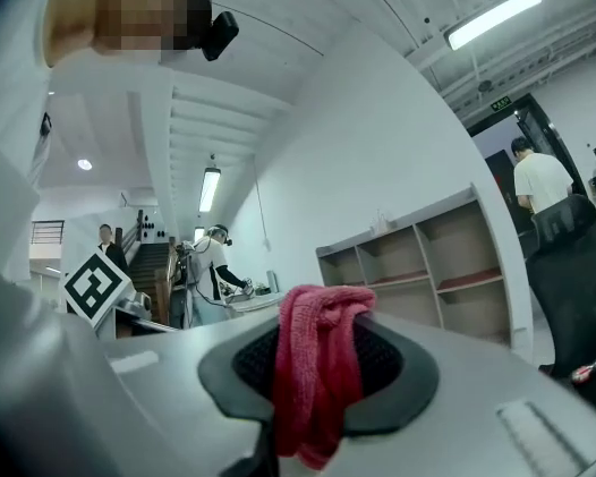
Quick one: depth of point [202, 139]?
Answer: Around 1.78 m.
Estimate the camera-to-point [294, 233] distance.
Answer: Around 1.52 m.
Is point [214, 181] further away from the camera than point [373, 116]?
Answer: Yes.
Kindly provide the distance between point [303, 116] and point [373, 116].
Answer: Around 0.78 m.
